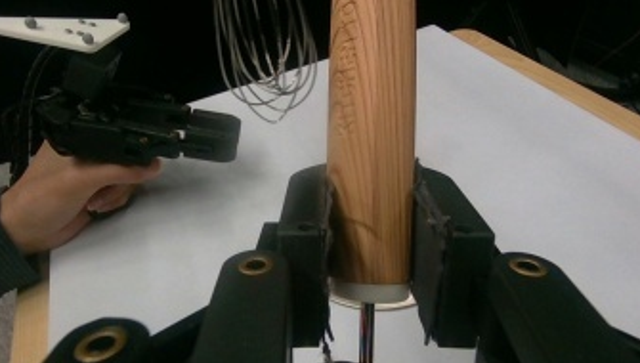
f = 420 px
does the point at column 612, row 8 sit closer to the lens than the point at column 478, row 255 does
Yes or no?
No
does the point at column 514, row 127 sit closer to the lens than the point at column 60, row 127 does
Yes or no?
No
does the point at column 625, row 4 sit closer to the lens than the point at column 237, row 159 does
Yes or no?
No
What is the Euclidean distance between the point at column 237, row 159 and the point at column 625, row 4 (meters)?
1.428
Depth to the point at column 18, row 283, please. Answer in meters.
0.324
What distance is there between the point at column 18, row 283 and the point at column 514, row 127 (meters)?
0.446
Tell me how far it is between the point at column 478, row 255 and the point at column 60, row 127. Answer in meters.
0.297
